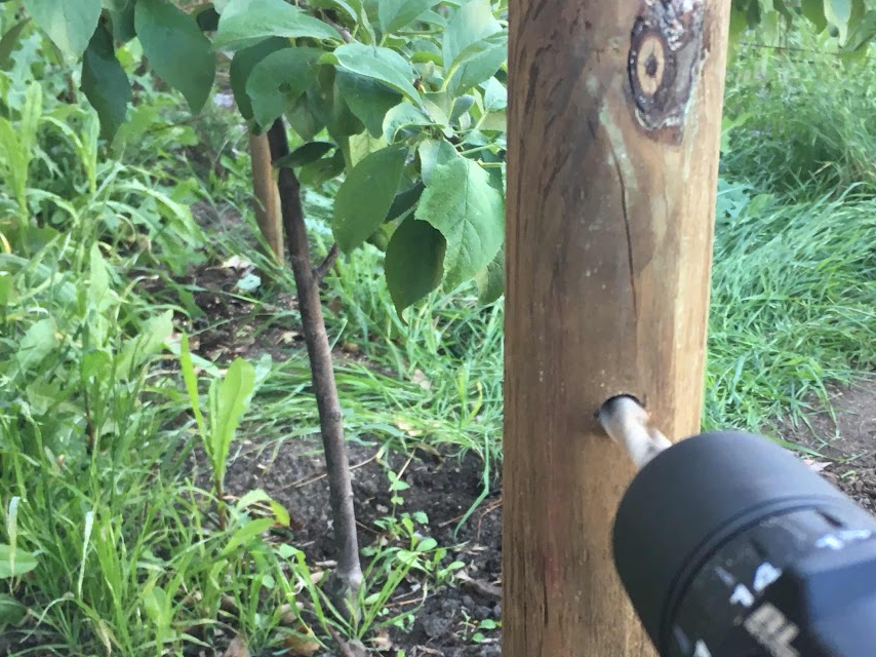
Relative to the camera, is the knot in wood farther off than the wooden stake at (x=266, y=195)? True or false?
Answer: false
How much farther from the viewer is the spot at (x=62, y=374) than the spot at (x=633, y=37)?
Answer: 0.86 m
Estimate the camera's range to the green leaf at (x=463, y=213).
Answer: 0.84 m
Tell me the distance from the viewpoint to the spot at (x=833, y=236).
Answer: 2.31 m
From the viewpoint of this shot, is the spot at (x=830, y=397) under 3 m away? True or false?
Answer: true
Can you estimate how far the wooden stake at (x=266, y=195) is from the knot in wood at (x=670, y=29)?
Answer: 1.29 m
